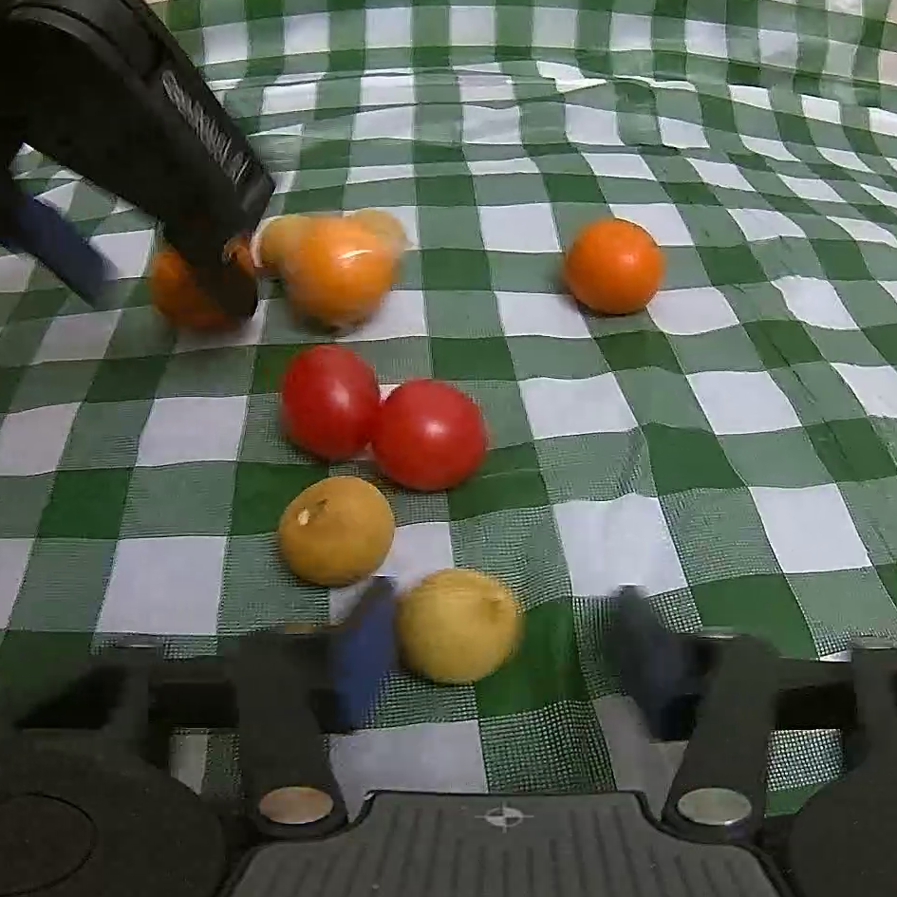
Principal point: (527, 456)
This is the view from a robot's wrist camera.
Report the vector from the camera to the mandarin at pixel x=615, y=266 as three numbers in cm, with axes x right, y down, z forward. -> (3.9, -6.0, 25.1)
